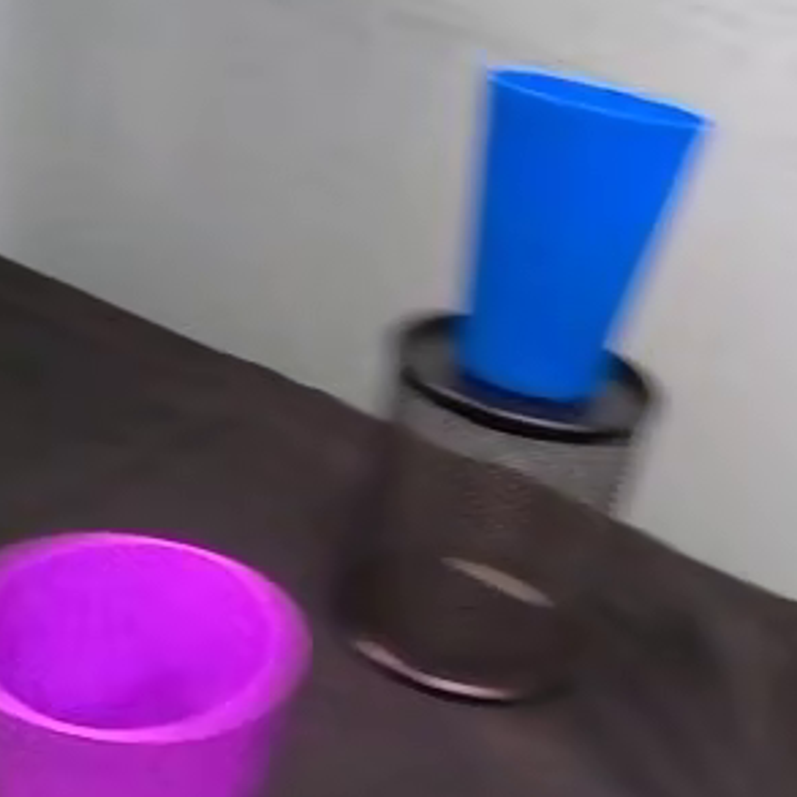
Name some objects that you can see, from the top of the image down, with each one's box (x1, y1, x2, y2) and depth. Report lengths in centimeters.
1. blue plastic cup: [460, 71, 707, 403], 27.5 cm
2. black mesh container: [340, 316, 650, 702], 31.1 cm

